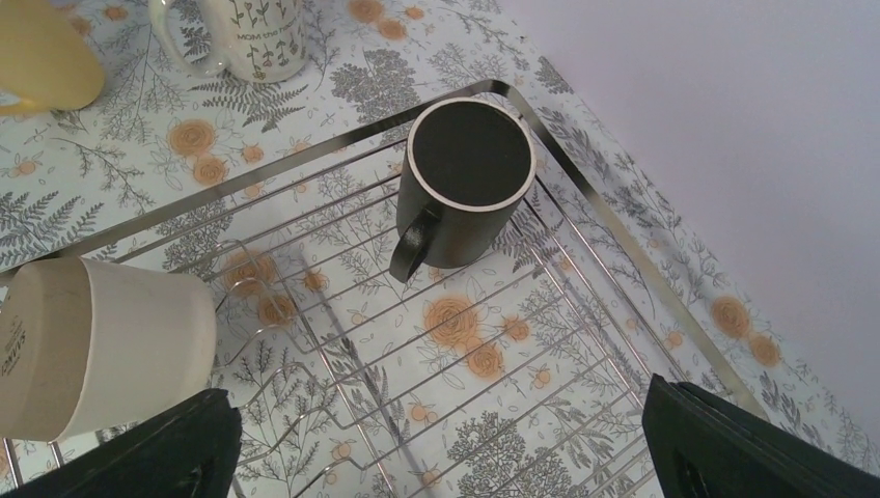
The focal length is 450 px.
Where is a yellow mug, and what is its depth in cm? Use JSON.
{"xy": [42, 52], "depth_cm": 33.7}
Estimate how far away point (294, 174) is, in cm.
40.7
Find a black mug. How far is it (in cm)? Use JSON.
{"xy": [467, 182], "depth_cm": 26.9}
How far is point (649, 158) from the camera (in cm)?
45.2
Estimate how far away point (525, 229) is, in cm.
41.9
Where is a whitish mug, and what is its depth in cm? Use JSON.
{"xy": [254, 36], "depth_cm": 38.3}
